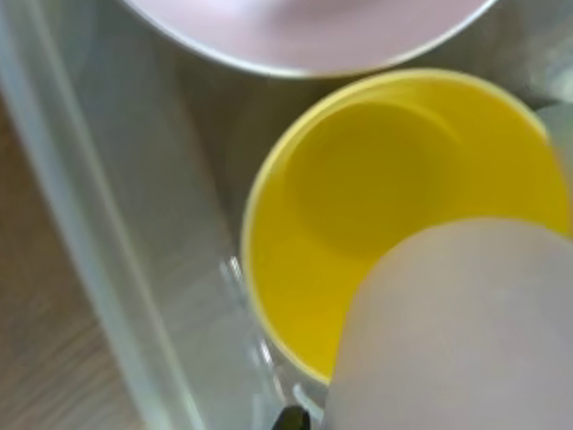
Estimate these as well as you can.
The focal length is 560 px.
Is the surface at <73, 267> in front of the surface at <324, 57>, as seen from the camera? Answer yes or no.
No

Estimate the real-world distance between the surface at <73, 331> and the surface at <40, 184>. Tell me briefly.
Around 5.9 cm.

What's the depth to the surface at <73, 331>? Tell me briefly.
The surface at <73, 331> sits about 22.5 cm away.

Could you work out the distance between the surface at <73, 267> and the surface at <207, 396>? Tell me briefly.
Roughly 7.5 cm in a straight line.

